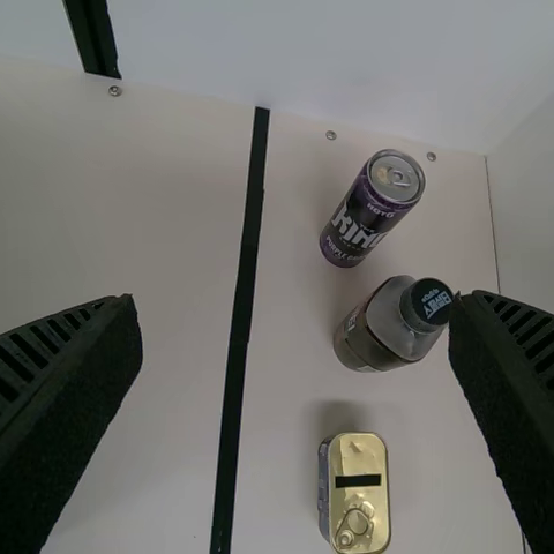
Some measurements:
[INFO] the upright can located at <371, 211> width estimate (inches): 2.1
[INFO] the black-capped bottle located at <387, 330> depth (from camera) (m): 0.369
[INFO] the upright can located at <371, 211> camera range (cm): 40.1
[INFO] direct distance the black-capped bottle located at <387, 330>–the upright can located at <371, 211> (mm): 107
